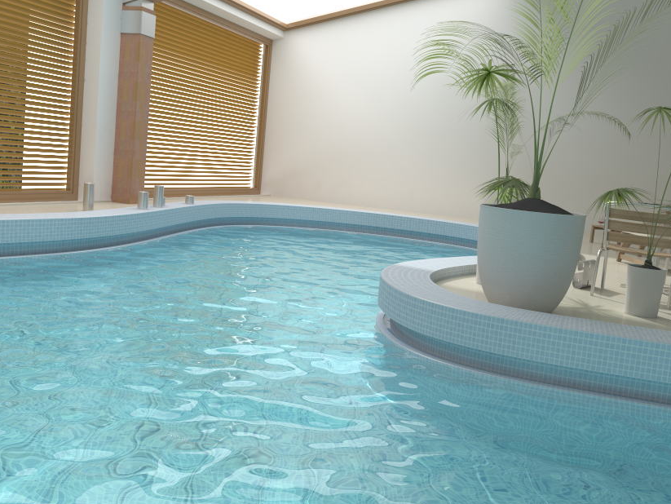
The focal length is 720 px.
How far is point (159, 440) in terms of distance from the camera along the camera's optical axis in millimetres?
2728

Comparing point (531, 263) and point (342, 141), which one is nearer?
point (531, 263)

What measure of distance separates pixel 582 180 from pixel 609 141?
78 cm

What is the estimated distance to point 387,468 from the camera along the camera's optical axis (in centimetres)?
266

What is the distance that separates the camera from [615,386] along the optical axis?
384 centimetres

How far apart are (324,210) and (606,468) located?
8492 mm

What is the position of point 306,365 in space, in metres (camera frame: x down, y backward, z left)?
(0.61, -3.86, 0.15)

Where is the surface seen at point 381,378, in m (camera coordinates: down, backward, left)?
(0.65, -3.76, -0.24)

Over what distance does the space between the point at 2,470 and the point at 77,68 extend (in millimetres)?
7606

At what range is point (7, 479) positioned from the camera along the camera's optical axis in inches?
91.7

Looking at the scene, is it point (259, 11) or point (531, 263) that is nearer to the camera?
point (531, 263)

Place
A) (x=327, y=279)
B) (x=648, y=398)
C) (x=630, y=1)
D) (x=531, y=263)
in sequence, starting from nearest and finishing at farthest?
(x=648, y=398)
(x=531, y=263)
(x=327, y=279)
(x=630, y=1)

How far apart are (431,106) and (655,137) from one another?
3.81 m

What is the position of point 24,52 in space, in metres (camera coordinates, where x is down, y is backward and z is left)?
(-2.33, -8.49, 3.63)

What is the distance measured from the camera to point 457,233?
1055 centimetres

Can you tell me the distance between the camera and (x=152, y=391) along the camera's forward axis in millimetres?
3249

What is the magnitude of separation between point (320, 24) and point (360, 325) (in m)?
9.95

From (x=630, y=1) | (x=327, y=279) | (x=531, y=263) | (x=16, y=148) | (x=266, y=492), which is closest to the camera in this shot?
(x=266, y=492)

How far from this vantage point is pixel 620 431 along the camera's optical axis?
3275 mm

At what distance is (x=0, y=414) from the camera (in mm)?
2842

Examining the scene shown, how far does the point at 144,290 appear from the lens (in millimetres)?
5408

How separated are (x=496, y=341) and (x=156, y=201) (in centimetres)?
558
